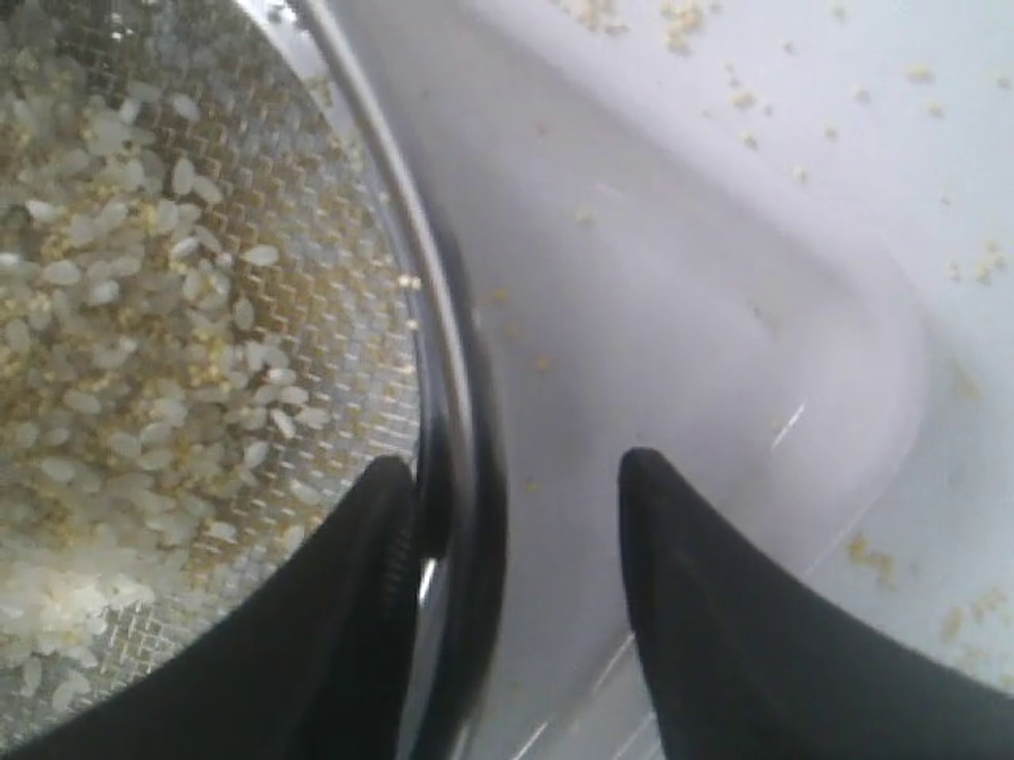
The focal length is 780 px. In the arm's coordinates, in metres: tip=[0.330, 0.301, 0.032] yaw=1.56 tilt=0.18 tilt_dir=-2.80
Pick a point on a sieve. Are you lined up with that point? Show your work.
Sieve: pixel (293, 138)
Going straight down, the gripper lands at: (501, 553)
Offset right in the picture ≈ -0.035 m
Offset up in the picture ≈ 0.062 m
Picture right, in the arm's axes = (cos(yaw), sin(yaw)) = (cos(1.56), sin(1.56)) = (0.011, 1.000)
Picture up, in the arm's axes = (-sin(yaw), cos(yaw)) = (-1.000, 0.011)
Move = offset right · picture right + offset up · picture up = -0.035 · (0.011, 1.000) + 0.062 · (-1.000, 0.011) = (-0.062, -0.034) m
Goal = tip + move = (0.330, 0.301) + (-0.062, -0.034) = (0.268, 0.267) m
Distance to move = √((-0.062)² + (-0.034)²) = 0.071 m
Lined up (within 0.02 m)? 0.071 ≥ 0.02, so no
